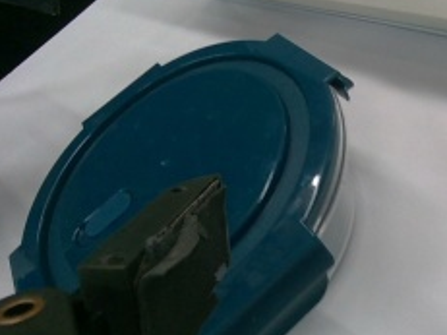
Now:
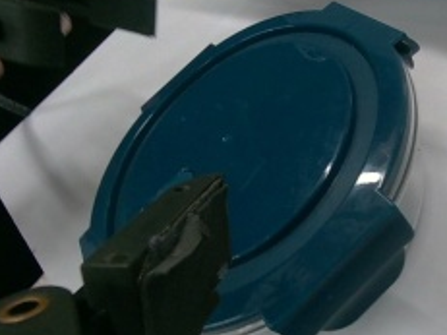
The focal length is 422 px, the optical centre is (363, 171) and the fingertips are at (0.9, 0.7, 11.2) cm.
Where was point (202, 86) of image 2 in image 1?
[143, 106]
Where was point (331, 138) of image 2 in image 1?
[265, 167]
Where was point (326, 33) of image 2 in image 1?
[267, 64]
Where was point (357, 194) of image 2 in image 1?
[283, 224]
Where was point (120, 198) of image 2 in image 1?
[55, 216]
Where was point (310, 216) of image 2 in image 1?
[241, 240]
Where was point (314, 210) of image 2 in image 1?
[245, 236]
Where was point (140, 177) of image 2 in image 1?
[74, 197]
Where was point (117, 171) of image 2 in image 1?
[52, 187]
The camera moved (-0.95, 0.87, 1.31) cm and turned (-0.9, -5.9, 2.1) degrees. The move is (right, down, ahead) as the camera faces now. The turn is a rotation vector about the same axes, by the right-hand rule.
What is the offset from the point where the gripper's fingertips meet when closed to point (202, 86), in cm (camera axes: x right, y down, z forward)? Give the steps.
Match in image 1: (143, 106)
Lens distortion: small
Corrected for the turn = (143, 106) rotated by (0.9, 5.9, -2.1) degrees = (193, 109)
Shift in y = 109 - 86 = 23 px
Pixels from centre = 109 - 171 = -62 px
Depth = (focal length × move down - pixels from centre × move ahead) / shift = (422 × 0.87 - (-62) × 1.31) / 23 = (367.14 - (-81.22)) / 23 = 448.36 / 23 = 19.5 cm
Right of the camera = (x - centre x) × depth / focal length = (202 - 363) × 19.5 / 422 = -7.4 cm
Down from the camera = (y - centre y) × depth / focal length = (86 - 171) × 19.5 / 422 = -3.9 cm
Offset = (right, down, depth) - fingertips = (-7.4, -3.9, 19.5) - (0.9, 0.7, 11.2) = (-8.3, -4.6, 8.3) cm
Would closing now pinch that exact spot? no
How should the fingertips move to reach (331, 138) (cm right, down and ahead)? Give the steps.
Match in image 1: (265, 167)
Lens distortion: small
Corrected for the turn = (265, 167) rotated by (0.9, 5.9, -2.1) degrees = (310, 163)
Shift in y = 163 - 138 = 25 px
Pixels from centre = 163 - 171 = -8 px
Depth = (focal length × move down - pixels from centre × move ahead) / shift = (422 × 0.87 - (-8) × 1.31) / 25 = (367.14 - (-10.48)) / 25 = 377.62 / 25 = 15.1 cm
Right of the camera = (x - centre x) × depth / focal length = (331 - 363) × 15.1 / 422 = -1.1 cm
Down from the camera = (y - centre y) × depth / focal length = (138 - 171) × 15.1 / 422 = -1.2 cm
Offset = (right, down, depth) - fingertips = (-1.1, -1.2, 15.1) - (0.9, 0.7, 11.2) = (-2.0, -1.9, 3.9) cm
Would closing now pinch that exact spot? no
